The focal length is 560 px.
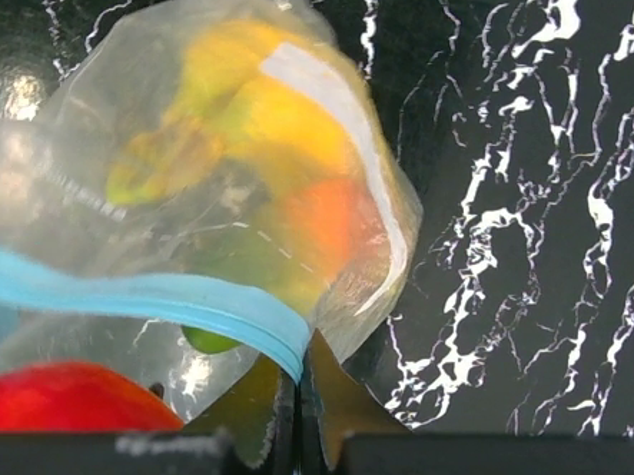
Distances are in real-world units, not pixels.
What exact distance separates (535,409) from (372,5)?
32.7cm

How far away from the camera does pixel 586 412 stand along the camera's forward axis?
1.482ft

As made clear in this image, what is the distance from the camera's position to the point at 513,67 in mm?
378

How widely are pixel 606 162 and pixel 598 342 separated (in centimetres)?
14.1

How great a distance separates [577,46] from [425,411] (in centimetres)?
28.0

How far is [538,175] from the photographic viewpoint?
15.67 inches

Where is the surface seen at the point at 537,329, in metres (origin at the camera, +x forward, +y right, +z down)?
(0.426, 0.168, 0.070)

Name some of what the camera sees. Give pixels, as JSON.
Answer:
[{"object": "zipper", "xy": [125, 299]}]

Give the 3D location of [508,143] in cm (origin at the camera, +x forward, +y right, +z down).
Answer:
(38.9, 13.1, -6.4)

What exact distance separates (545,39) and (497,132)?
0.218 ft

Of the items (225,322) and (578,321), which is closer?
(225,322)

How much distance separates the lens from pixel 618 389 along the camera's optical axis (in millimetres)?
452

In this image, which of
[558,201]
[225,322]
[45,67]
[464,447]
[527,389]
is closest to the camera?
[464,447]

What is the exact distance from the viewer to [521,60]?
378 millimetres

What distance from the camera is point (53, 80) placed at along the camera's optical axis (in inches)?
13.18

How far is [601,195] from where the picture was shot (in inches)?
16.10

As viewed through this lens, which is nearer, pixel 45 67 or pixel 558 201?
pixel 45 67

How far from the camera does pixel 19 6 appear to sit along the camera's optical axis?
0.323 metres
